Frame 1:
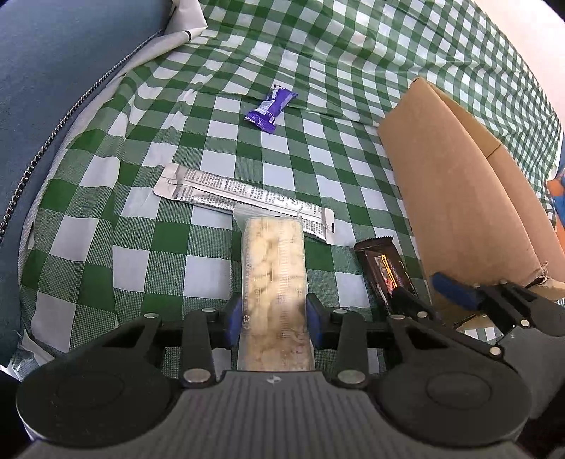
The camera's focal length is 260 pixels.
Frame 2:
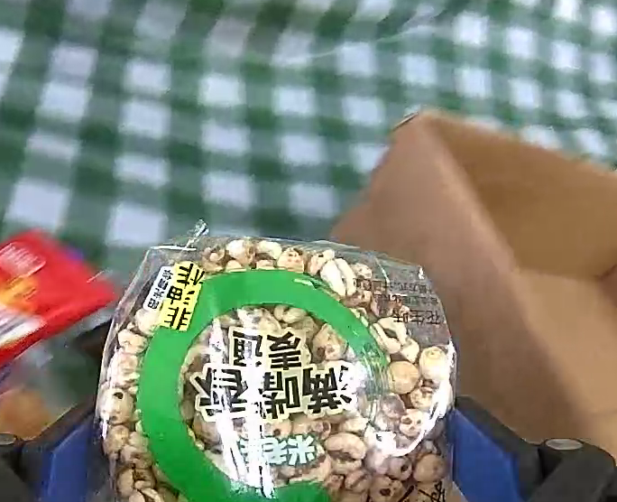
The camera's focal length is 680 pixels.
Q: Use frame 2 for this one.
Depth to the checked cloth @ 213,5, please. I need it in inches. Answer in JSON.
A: {"value_in": 20.3}
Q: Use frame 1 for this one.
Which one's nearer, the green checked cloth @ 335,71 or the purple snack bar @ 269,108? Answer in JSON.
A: {"value": "purple snack bar"}
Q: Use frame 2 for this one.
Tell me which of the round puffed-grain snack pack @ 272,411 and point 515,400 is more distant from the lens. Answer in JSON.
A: {"value": "point 515,400"}
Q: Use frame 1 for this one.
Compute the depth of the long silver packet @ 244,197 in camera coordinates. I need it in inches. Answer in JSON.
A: {"value_in": 8.7}
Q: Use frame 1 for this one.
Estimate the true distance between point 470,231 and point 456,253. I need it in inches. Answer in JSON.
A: {"value_in": 1.1}
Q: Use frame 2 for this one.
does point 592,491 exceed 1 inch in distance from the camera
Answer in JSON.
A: {"value": true}
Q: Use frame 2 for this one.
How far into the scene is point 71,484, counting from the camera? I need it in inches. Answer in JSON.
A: {"value_in": 4.2}
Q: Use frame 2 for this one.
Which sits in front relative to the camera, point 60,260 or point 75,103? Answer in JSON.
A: {"value": "point 60,260"}
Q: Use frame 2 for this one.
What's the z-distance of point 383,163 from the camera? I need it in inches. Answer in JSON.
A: {"value_in": 15.0}
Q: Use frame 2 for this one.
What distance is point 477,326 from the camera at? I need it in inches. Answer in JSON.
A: {"value_in": 11.4}
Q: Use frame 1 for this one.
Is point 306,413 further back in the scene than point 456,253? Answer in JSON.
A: {"value": false}
